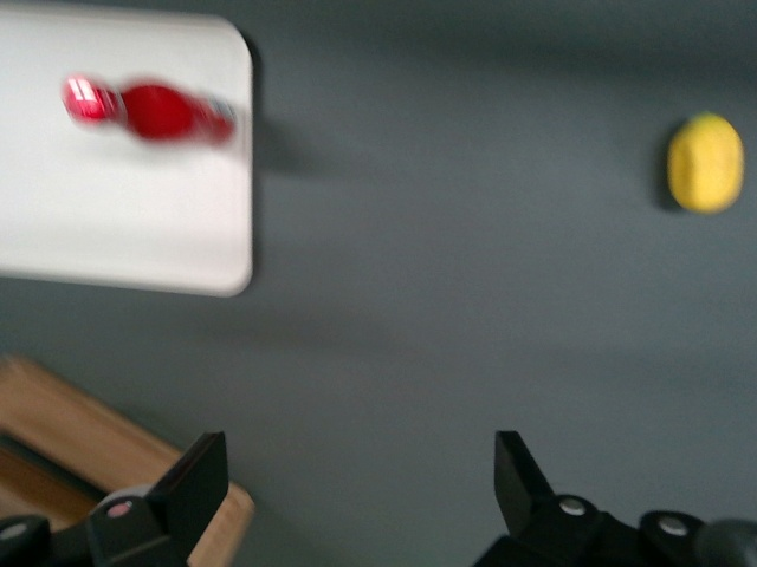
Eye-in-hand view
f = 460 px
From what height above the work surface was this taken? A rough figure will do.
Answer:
477 millimeters.
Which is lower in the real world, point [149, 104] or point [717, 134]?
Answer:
Point [717, 134].
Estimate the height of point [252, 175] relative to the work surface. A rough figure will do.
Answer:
0 millimeters.
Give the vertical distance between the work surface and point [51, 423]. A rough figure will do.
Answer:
58 millimeters.
